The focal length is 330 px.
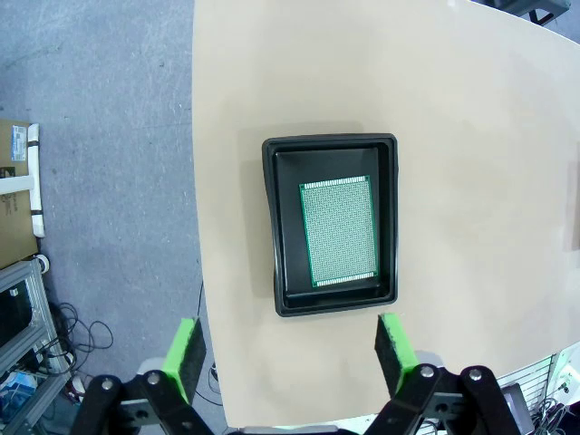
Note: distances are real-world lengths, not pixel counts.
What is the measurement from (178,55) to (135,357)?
4.284ft

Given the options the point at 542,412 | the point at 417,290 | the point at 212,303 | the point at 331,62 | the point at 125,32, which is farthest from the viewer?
the point at 125,32

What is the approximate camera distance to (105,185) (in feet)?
3.764

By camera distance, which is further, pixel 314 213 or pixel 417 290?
pixel 417 290

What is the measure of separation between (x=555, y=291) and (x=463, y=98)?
0.378 m

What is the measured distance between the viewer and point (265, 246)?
35.9cm

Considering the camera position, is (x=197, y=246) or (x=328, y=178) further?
(x=197, y=246)

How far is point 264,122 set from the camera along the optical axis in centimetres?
33.6

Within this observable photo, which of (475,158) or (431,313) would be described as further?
(431,313)

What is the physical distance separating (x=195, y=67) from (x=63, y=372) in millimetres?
1495

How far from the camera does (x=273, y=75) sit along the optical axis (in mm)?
327

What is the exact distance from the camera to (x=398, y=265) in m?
0.351

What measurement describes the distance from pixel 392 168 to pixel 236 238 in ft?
0.602

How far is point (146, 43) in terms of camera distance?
1.059 metres

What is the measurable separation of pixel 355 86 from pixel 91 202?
120.3 centimetres

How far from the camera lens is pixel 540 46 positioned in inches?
13.76

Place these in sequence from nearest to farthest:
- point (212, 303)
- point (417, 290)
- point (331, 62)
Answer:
point (331, 62) < point (212, 303) < point (417, 290)

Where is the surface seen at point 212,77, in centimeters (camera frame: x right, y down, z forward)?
(-8.4, -15.5, 32.1)

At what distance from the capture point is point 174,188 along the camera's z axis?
46.43 inches

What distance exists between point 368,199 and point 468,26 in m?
0.282

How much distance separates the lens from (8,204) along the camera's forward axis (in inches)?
36.63

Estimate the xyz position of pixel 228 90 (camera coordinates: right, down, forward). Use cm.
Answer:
(-6.6, -14.1, 32.5)

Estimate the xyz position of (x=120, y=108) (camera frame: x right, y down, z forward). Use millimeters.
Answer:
(-665, -442, 1097)
